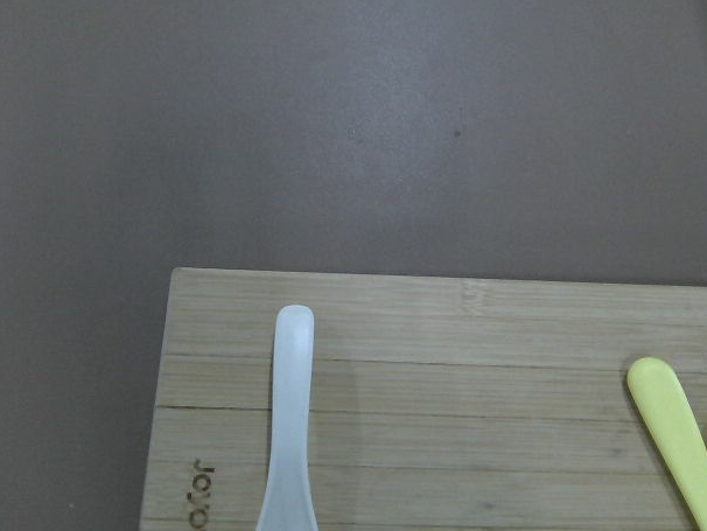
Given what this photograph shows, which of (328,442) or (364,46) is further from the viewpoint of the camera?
(364,46)

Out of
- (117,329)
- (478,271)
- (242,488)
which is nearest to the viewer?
(242,488)

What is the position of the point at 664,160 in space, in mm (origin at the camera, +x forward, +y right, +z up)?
(303, 174, 59)

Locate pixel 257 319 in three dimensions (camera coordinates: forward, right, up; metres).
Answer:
(0.248, -0.044, -0.025)

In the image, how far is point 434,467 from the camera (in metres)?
0.234

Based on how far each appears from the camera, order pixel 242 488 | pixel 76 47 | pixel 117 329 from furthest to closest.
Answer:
pixel 76 47 > pixel 117 329 > pixel 242 488

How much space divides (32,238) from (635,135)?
32.8 cm

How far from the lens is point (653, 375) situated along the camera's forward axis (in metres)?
0.242

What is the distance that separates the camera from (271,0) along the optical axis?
316 mm

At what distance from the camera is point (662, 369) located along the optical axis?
0.244m

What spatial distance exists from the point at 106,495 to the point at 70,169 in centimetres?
16.2

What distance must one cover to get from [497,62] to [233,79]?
152mm

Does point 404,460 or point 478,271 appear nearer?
point 404,460

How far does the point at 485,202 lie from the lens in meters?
0.289

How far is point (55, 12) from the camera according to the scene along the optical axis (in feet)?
1.000

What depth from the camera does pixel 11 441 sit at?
0.241m

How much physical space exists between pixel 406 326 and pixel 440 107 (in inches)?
5.15

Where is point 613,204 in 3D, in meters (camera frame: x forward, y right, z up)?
(0.294, 0.141, 0.033)

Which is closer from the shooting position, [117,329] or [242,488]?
[242,488]

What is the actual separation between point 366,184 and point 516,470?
0.156 m

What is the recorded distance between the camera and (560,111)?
0.308 m

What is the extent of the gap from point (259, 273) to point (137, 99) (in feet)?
0.414

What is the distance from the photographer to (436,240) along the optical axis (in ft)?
0.924
